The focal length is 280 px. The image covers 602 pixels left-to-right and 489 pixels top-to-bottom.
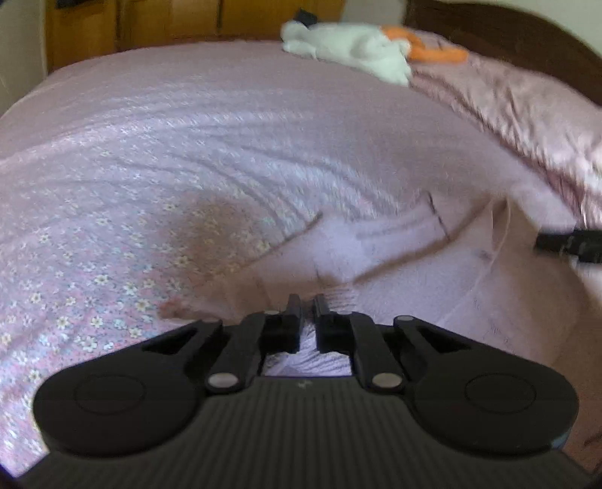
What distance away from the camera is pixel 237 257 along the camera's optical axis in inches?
8.91

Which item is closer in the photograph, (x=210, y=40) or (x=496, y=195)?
(x=496, y=195)

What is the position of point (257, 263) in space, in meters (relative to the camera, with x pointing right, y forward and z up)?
(-0.039, 0.223, -0.026)

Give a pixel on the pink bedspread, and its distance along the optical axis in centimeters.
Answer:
[188,150], 32.4 centimeters

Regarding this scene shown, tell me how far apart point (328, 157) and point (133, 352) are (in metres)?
0.346

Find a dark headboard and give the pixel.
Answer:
(507,33)

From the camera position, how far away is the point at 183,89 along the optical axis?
48.3 cm

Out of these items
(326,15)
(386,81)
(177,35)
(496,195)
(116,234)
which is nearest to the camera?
(116,234)

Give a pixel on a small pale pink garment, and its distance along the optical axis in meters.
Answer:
[413,263], 0.255 meters

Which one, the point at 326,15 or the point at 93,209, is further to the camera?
the point at 326,15

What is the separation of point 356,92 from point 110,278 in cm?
66.5

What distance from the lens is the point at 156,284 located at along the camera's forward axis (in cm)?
19.2

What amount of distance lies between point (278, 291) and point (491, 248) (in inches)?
10.74

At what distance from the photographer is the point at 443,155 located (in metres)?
0.467

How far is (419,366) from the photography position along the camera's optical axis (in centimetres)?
6.6

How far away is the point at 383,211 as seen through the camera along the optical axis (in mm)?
308

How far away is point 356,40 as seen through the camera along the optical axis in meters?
0.802

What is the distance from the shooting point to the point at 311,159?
0.356 m

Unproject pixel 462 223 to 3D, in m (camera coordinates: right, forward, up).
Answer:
(0.206, 0.325, 0.011)

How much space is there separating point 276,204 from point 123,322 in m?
0.181
